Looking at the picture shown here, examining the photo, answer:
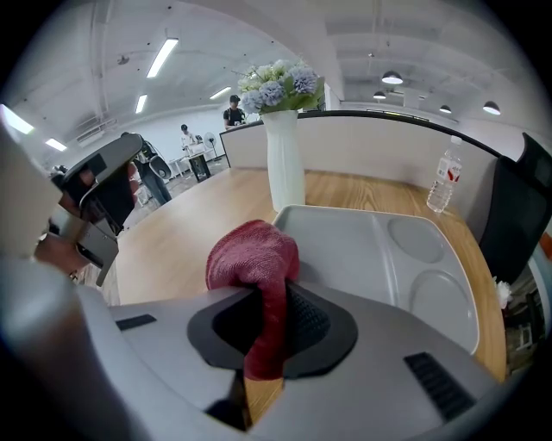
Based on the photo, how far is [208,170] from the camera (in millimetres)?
3394

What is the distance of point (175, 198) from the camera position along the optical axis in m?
0.591

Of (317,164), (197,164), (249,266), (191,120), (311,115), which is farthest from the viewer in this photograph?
(191,120)

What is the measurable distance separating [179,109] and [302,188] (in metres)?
6.644

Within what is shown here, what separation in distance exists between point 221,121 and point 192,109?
1473 mm

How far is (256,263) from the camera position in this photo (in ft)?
0.305

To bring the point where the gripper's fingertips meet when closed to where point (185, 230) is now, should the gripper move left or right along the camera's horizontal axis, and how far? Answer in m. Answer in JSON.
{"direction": "left", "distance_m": 0.274}

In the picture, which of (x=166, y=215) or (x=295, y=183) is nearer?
(x=295, y=183)

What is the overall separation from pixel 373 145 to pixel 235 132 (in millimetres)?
714

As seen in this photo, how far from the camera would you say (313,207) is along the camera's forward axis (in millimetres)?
211

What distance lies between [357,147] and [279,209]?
0.420 m

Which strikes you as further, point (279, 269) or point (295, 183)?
point (295, 183)

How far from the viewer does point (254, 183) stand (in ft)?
1.839

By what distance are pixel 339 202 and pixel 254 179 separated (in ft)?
1.287

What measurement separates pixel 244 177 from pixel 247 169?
0.136 metres

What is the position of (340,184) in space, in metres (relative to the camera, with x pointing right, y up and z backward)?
(0.229, 0.116, -0.441)

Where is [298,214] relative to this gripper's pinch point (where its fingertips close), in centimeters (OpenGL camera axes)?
(4.1, 5.6, -9.8)

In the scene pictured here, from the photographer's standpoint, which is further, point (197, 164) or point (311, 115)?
point (197, 164)

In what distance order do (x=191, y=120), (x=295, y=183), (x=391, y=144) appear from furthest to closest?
(x=191, y=120)
(x=391, y=144)
(x=295, y=183)

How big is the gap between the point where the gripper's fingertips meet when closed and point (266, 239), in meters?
0.033

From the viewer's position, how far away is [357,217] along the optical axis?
177 mm

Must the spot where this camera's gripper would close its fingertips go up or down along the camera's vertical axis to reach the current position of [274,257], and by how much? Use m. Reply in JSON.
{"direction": "up", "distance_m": 0.022}

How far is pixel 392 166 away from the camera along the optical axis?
397mm

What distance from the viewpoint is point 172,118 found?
352.8cm

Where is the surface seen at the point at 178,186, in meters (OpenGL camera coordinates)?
(-3.128, 0.962, -3.532)

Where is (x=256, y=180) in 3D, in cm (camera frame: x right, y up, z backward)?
(-9.5, 16.6, -58.3)

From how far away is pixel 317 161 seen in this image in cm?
55.9
